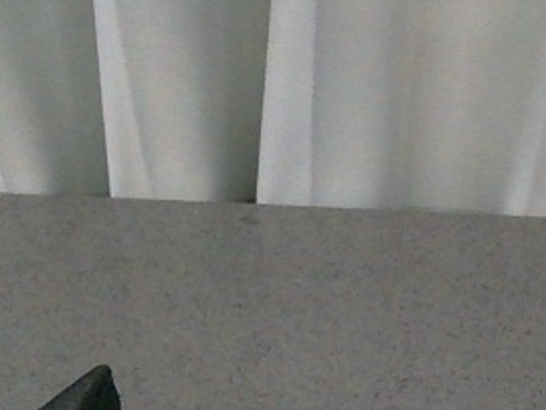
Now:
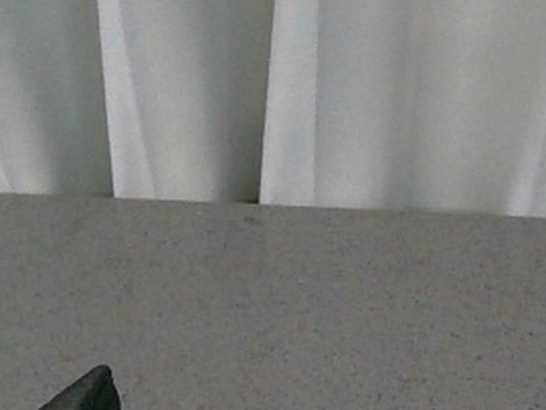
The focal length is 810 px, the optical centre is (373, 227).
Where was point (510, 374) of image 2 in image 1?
[507, 374]
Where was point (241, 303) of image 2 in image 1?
[238, 303]
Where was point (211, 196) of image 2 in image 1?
[207, 196]
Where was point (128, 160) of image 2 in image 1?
[124, 159]
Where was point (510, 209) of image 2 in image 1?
[507, 208]
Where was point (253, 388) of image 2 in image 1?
[250, 388]
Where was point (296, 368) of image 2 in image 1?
[293, 368]
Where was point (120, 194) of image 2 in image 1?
[116, 194]
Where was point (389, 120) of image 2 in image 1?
[386, 119]
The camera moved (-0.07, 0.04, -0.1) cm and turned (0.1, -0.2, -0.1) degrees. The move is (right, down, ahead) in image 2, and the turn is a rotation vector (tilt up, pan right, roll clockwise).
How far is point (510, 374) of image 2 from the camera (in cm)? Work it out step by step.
Same point in image 1: (507, 374)
Lens distortion: small
Corrected for the turn = (507, 374) rotated by (-0.1, 0.2, 0.1) degrees = (510, 376)
Shift in y = 376 - 374 = 2 px, too small to triangulate
Depth by eye ≈ 50.1 cm
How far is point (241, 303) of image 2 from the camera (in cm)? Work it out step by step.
Same point in image 1: (238, 303)
Lens distortion: small
Corrected for the turn = (238, 303) rotated by (-0.1, 0.2, 0.1) degrees = (241, 304)
Shift in y = 304 - 303 = 1 px, too small to triangulate
Depth by eye ≈ 55.4 cm
